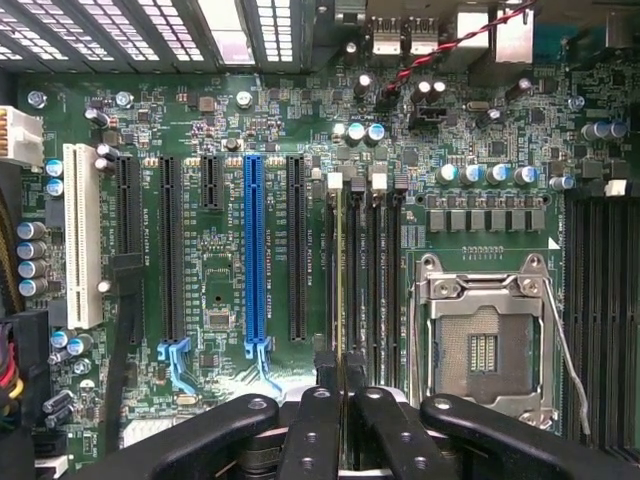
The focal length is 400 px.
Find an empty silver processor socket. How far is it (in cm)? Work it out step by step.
Position in the image: (483, 344)
Endpoints: (425, 341), (553, 341)
Span in pixels = 553 − 425 = 128 px
Actual span ≈ 6.8 cm
Distance from the camera = focal length × actual span ÷ span in pixels = 400 × 6.8 ÷ 128 = 21.2 cm
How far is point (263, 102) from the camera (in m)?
0.20
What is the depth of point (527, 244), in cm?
20.3
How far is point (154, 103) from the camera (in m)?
0.19
